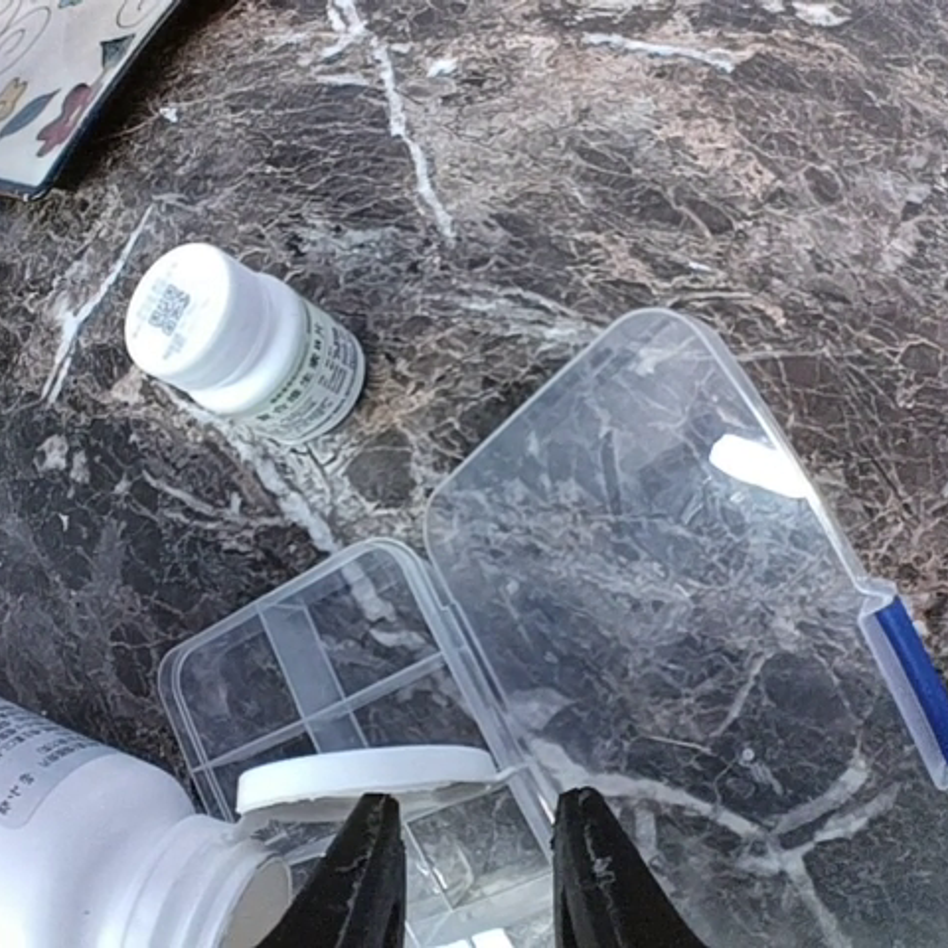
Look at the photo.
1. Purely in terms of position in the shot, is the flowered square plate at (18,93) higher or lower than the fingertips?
higher
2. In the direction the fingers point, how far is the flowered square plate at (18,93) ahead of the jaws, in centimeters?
21
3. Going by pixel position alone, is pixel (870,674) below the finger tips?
no
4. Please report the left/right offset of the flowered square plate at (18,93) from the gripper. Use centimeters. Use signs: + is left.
21
